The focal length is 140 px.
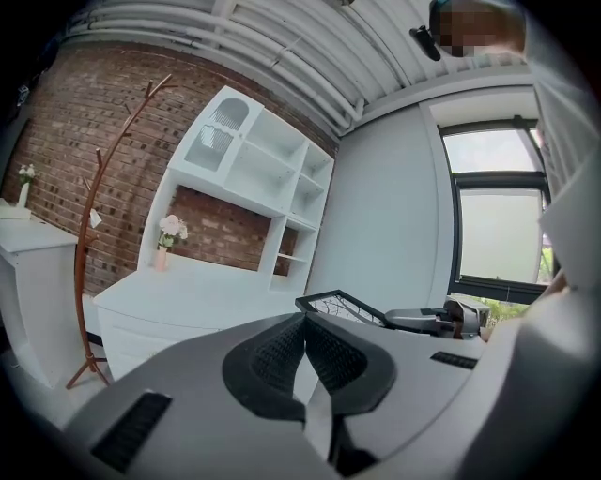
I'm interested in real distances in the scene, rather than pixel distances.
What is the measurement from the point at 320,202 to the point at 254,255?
690mm

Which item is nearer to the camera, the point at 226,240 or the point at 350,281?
the point at 226,240

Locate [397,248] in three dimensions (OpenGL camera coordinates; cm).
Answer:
(67.6, -6.4, -90.5)

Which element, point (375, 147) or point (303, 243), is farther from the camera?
point (375, 147)

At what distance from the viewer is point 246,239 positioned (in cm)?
108.6

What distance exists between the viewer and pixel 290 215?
945mm

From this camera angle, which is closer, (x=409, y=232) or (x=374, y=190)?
(x=409, y=232)

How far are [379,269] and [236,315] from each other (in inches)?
37.84

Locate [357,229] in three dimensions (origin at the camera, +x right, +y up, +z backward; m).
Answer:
(0.484, 0.096, -1.217)

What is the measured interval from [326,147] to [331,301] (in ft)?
6.12

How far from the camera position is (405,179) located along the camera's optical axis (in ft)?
3.16

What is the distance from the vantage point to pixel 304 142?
1010 mm

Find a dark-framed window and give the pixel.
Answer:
[493, 220]

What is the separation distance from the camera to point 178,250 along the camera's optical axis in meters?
0.79

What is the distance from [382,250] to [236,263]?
112.7 cm

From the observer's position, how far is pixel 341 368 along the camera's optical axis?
0.06 meters

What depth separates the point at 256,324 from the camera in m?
0.09

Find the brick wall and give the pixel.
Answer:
(53, 178)

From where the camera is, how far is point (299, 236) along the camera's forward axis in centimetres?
123.8

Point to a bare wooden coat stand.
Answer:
[81,251]
